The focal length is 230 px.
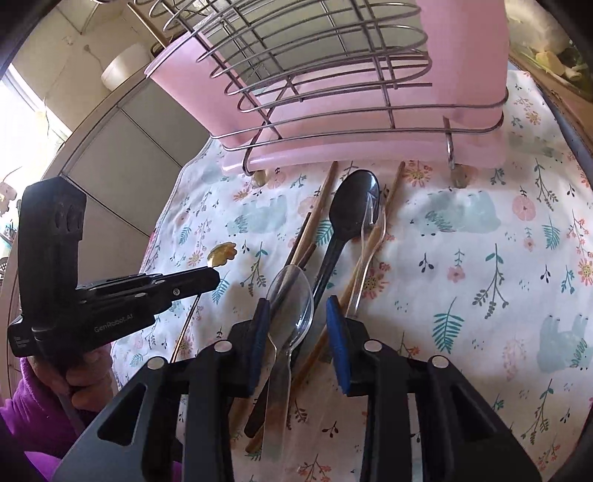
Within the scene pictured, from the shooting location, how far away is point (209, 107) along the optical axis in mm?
166

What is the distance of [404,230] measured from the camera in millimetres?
140

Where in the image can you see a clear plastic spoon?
(293,300)

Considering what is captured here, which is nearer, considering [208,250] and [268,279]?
[268,279]

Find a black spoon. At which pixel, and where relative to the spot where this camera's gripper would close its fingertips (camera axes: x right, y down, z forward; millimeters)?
(356, 208), offset (39, -62, 23)

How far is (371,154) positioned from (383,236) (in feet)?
0.197

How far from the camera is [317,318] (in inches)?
5.60

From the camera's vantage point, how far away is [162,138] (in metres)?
0.810

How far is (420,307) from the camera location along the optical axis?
0.384 ft

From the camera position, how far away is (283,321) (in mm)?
131

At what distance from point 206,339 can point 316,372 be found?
0.099 meters

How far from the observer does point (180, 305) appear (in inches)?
8.04

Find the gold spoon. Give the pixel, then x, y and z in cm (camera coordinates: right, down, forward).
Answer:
(222, 254), at (-6.2, 0.8, 18.3)

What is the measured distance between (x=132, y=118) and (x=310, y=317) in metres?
1.035

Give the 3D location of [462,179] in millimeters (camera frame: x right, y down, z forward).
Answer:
(125, -50, 135)

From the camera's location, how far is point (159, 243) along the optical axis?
0.270 metres

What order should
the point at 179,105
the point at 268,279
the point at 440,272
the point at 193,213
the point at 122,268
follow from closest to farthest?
the point at 440,272, the point at 268,279, the point at 193,213, the point at 122,268, the point at 179,105

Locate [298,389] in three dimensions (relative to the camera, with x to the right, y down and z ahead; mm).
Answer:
(1, 91, 123)

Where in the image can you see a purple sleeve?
(33, 389)

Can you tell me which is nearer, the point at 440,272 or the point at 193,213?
the point at 440,272

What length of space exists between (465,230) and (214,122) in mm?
225
